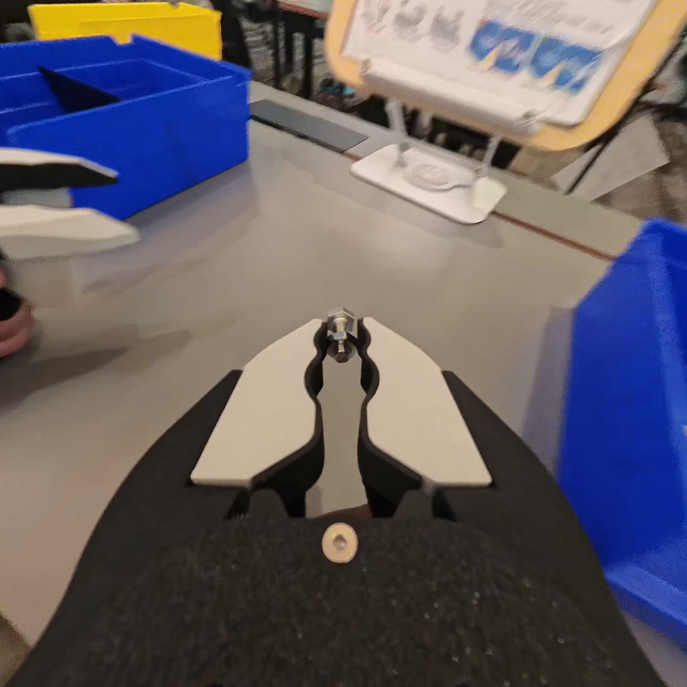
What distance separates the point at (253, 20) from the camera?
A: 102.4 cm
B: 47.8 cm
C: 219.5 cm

C

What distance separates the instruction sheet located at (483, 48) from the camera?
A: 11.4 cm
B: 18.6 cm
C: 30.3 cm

C

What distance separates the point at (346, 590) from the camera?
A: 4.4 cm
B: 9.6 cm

A

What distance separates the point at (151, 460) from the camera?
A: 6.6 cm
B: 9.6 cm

A

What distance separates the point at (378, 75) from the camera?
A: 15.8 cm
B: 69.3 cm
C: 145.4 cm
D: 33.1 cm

D

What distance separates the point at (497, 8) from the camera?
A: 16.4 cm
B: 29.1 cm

B

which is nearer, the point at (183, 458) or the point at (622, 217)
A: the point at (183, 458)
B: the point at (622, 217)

A

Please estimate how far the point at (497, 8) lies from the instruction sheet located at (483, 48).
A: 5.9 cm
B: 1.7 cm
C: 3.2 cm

C

